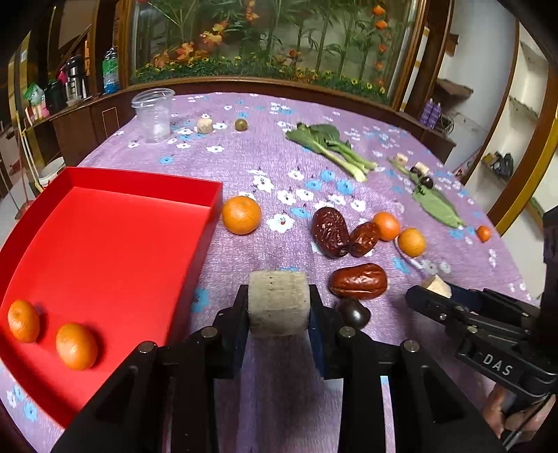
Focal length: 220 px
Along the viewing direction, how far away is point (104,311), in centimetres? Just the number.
11.6
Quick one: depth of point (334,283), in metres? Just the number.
0.159
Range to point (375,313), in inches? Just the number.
6.2
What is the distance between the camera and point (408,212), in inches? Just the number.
10.4
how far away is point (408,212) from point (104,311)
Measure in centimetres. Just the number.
36.3
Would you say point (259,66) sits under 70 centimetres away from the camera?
No
